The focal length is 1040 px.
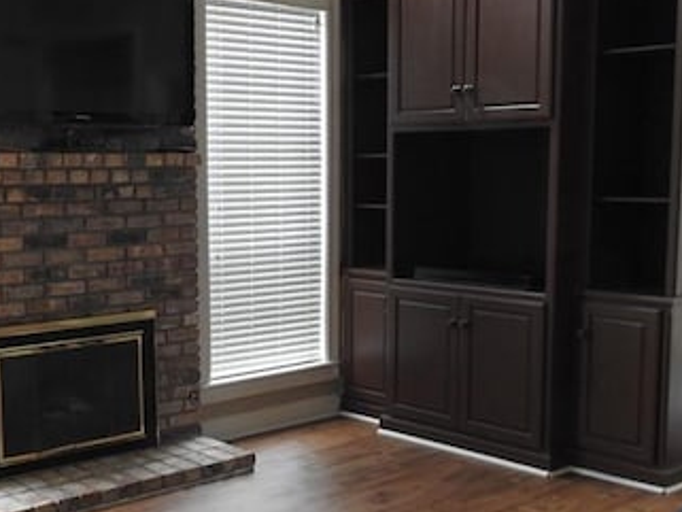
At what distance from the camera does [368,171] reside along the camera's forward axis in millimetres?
6089

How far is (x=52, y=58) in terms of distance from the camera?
445 cm

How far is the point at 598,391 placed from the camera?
493 cm

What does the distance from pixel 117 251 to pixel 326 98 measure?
1.67 m

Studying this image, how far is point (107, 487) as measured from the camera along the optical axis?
4.39m

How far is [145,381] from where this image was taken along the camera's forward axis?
195 inches

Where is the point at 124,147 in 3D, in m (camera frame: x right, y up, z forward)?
(-1.02, 0.51, 4.87)

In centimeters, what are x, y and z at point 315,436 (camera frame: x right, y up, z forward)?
(-14, -98, 562)

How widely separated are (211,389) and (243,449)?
1.19ft

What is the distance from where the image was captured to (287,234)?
581 cm

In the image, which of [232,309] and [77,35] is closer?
[77,35]

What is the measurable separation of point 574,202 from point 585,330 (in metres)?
0.59

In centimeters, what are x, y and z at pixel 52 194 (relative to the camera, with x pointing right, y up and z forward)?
(-129, 28, 457)

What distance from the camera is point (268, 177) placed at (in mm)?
5691

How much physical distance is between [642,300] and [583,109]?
0.90 metres

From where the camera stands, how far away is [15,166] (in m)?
4.42

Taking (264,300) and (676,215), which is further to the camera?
(264,300)

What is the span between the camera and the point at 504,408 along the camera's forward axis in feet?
16.7

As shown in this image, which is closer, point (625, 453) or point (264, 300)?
point (625, 453)

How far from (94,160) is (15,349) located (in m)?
0.93

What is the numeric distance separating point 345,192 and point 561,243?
1.53m
